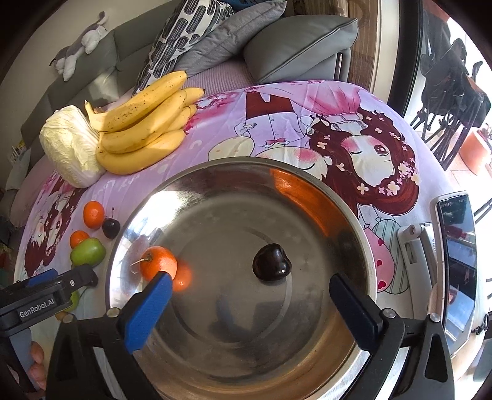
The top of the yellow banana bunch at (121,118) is 99 mm above the table.
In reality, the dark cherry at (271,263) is 29 mm wide.
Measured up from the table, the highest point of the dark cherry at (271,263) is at 16 mm.
